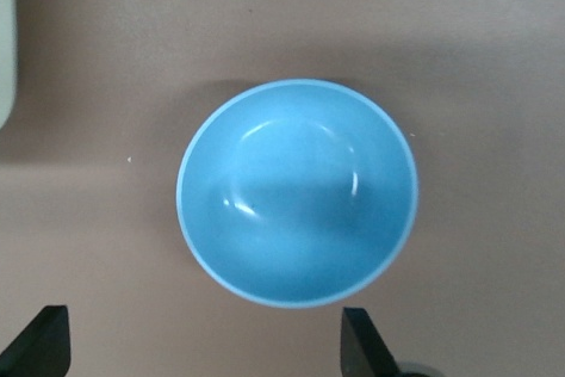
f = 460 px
Question: Determine whether the blue bowl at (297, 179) is within 58 millimetres of the end-effector fingertips.
Answer: no

